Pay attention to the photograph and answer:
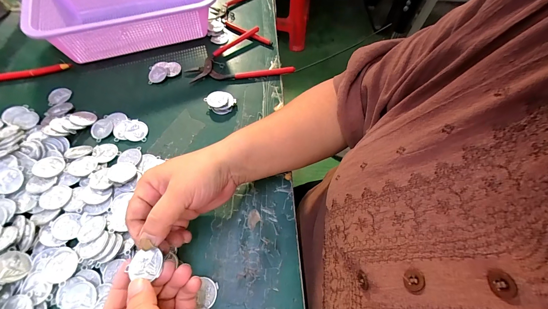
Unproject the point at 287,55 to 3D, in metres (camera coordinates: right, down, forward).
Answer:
(0.087, -0.628, 1.604)

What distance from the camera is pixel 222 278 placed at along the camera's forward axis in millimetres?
259

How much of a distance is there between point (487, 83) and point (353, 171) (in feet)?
0.373

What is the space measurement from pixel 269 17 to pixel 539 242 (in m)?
0.494

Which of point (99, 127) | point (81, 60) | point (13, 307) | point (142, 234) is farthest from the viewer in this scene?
point (81, 60)

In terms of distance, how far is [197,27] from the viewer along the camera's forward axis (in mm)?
412

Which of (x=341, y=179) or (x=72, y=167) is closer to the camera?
(x=341, y=179)

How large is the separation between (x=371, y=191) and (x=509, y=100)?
0.343 ft

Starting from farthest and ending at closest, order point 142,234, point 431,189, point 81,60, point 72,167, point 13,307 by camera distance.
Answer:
point 81,60
point 72,167
point 13,307
point 142,234
point 431,189

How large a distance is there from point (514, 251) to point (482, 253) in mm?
15

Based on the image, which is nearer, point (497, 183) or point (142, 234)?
point (497, 183)

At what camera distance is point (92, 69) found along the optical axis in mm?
399

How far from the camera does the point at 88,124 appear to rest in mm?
341

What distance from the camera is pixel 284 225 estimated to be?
0.288 m

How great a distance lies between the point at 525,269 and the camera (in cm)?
13.2

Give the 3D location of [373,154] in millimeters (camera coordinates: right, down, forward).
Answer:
(87, 0, 222)

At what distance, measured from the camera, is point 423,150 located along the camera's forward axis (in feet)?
0.612

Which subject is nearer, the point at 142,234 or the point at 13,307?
the point at 142,234

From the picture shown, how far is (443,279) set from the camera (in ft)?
0.496

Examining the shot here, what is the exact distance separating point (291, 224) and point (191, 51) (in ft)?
1.073

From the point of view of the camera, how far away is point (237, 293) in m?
0.253

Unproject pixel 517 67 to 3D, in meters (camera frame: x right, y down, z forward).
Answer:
(0.150, -0.053, 0.155)

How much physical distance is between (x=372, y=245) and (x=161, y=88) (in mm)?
353
